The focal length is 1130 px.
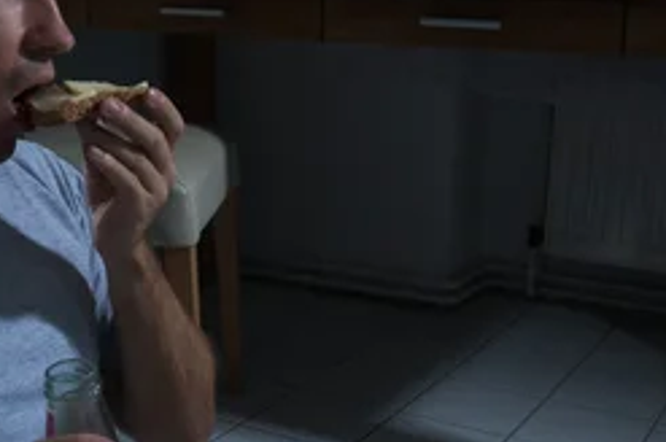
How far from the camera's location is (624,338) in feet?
7.75

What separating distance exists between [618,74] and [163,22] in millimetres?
889

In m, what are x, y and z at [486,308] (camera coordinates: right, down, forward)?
(0.34, 0.20, 2.53)

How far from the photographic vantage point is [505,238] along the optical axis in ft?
8.65

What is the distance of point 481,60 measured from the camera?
2272 millimetres

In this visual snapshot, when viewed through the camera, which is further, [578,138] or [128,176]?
[578,138]

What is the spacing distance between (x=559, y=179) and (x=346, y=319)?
551 mm

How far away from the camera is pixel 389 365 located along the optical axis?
7.16ft

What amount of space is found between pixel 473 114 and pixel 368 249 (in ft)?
1.28

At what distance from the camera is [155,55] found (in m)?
2.64

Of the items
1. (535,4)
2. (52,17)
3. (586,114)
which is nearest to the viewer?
(52,17)

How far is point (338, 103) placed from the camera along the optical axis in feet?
8.55

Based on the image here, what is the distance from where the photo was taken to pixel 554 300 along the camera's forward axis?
2.59 m

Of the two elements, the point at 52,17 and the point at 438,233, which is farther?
the point at 438,233

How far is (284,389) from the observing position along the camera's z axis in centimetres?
204

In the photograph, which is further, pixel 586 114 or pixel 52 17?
pixel 586 114

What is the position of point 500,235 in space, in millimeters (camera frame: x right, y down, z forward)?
(385, 35, 2639)

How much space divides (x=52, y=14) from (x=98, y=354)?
26 centimetres

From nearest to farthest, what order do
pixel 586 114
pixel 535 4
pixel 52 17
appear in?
pixel 52 17
pixel 535 4
pixel 586 114

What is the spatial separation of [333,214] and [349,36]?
1.06 m

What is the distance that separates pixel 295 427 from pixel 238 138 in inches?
40.1

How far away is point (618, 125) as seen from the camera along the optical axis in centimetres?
236

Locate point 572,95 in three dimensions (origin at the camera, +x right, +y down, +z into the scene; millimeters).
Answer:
(456, -239, 2180)
